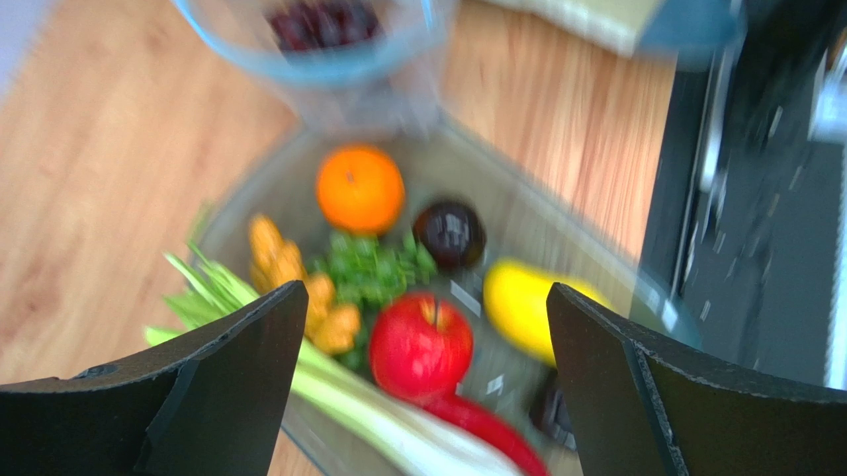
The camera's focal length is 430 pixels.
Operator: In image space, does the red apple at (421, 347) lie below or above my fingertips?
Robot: below
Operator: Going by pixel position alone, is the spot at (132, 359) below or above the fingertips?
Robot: below
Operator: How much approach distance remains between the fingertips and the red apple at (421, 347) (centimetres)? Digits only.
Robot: 5.4
